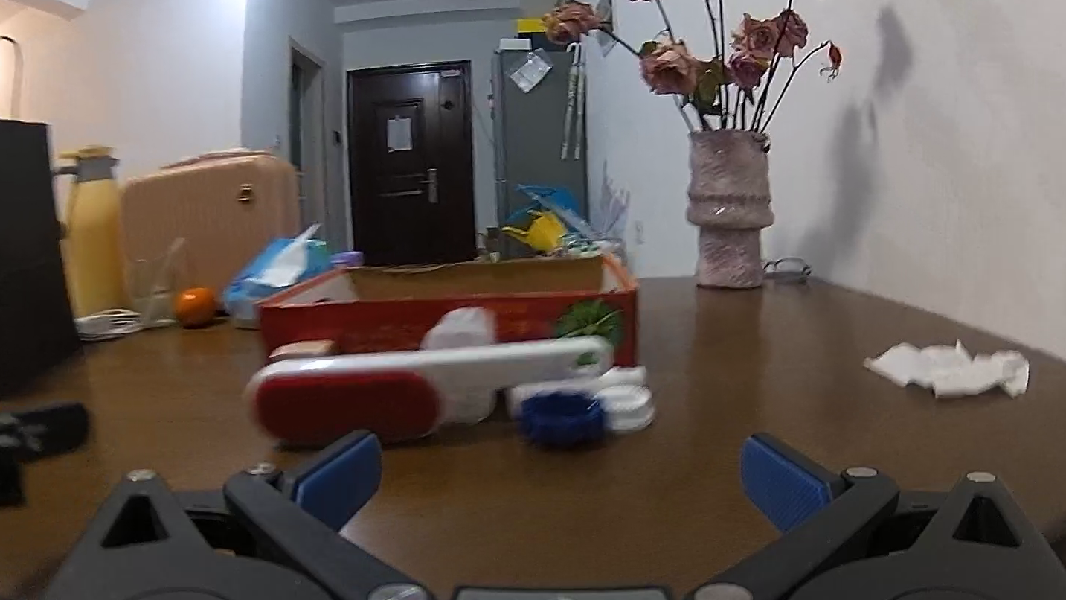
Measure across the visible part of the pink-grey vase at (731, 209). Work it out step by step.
Actual size: about 12.8 cm
Edges: (687, 209), (771, 209)
Size in pixels = 771 - 687 = 84 px
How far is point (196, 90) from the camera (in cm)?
243.5
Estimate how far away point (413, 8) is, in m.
4.256
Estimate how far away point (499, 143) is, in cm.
321.6
